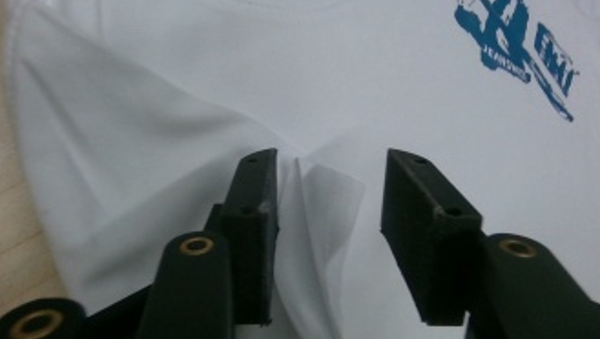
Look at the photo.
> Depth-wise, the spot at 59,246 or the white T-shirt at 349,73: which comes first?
The spot at 59,246
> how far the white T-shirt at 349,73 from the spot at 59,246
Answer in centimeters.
11.1 cm
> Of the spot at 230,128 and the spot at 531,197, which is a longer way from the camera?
The spot at 531,197
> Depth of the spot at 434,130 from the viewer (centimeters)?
16.2 cm
